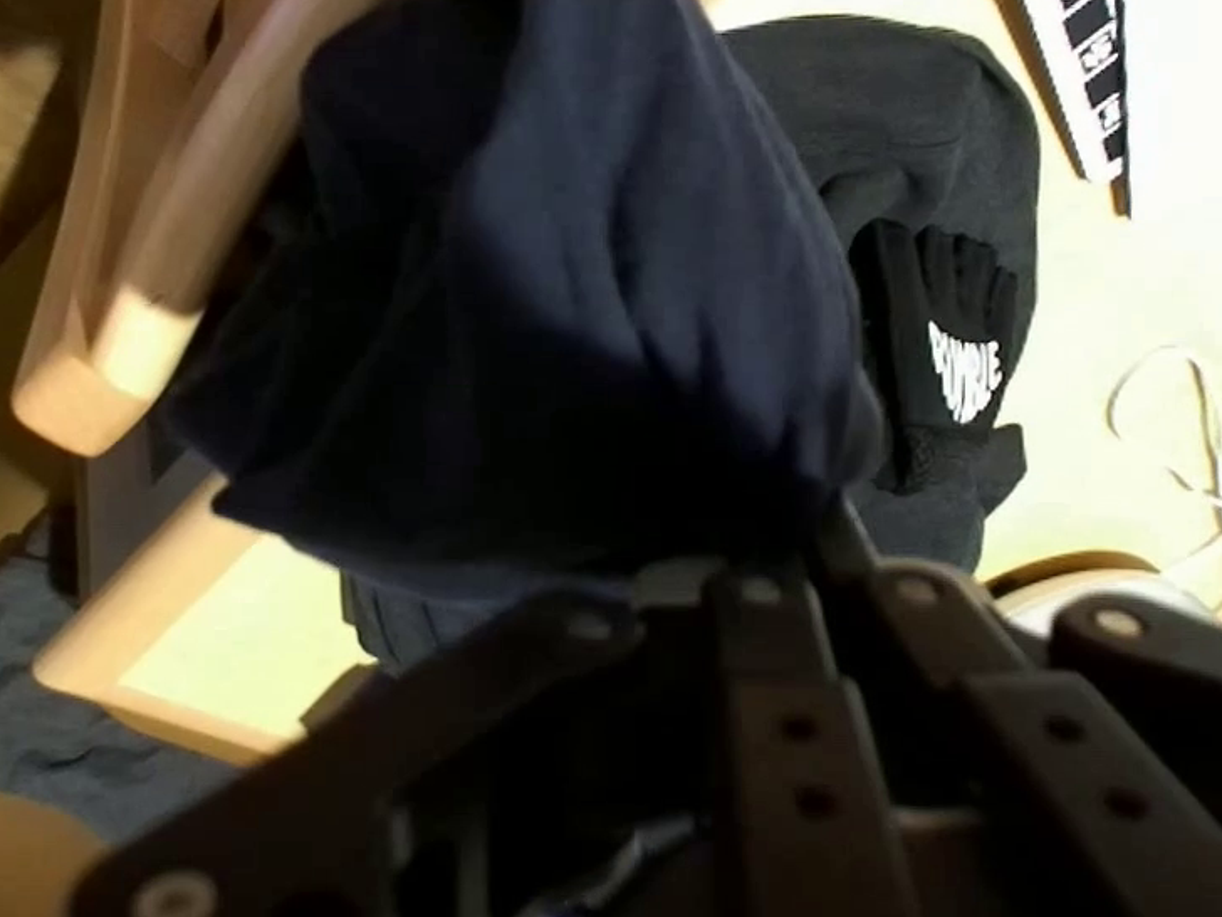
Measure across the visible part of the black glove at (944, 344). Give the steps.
Physical size ≈ 9.5 cm
Edge pixels: (927, 229), (958, 430)
Apparent size = √((958 - 927)² + (430 - 229)²) = 203 px
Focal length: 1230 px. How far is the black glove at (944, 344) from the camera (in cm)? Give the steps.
Depth = focal length · physical size / apparent size = 1230 · 9.5 / 203 = 57.6 cm
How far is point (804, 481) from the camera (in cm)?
15.0
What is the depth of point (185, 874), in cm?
8.7
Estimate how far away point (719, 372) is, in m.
0.151
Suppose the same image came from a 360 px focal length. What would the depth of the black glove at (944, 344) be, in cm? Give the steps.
Depth = focal length · physical size / apparent size = 360 · 9.5 / 203 = 16.8 cm
